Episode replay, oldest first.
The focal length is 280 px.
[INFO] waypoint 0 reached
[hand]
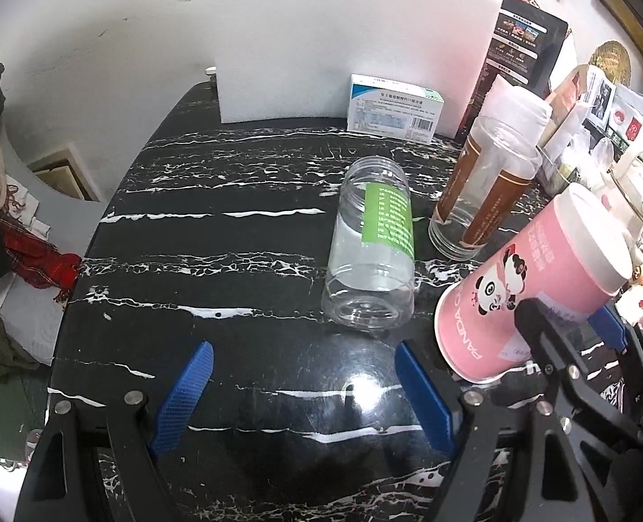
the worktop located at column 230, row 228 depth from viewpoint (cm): 23.5
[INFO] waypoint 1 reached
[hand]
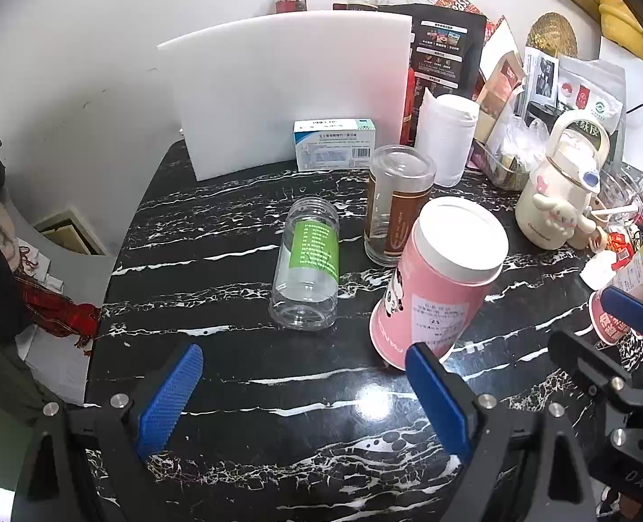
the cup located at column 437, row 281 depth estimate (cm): 14.6
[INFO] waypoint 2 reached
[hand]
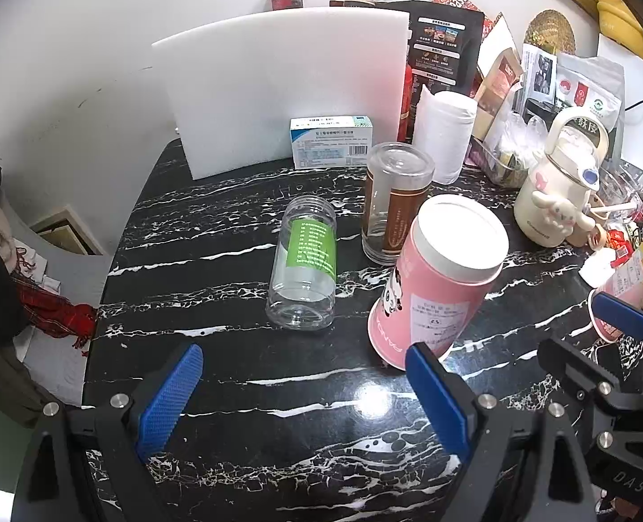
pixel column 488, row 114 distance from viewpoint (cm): 35.6
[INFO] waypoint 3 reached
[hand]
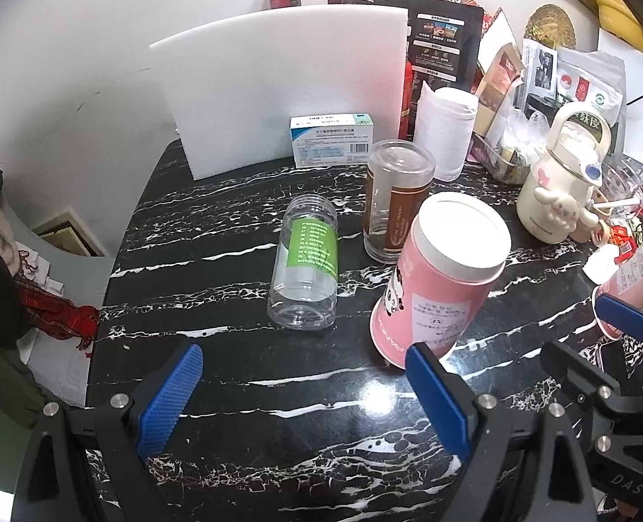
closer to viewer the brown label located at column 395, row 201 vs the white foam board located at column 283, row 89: brown label
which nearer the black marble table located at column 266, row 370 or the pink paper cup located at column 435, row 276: pink paper cup
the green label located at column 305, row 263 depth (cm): 22.8
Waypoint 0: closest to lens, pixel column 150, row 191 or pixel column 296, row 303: pixel column 296, row 303
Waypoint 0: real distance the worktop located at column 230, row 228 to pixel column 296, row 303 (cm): 9.4
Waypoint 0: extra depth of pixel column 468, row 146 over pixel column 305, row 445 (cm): 2.2
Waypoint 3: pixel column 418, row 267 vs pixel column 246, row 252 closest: pixel column 418, row 267
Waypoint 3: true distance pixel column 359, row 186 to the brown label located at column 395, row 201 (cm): 16.5
